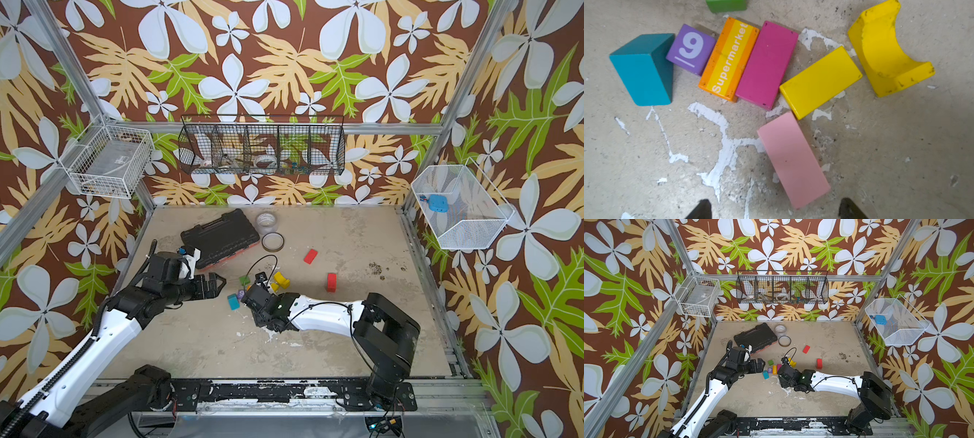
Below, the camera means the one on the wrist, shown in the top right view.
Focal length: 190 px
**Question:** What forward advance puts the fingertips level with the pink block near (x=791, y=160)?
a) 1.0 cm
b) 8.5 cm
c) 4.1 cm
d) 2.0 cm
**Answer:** c

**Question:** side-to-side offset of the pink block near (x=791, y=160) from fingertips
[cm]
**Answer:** Right: 1.4 cm.

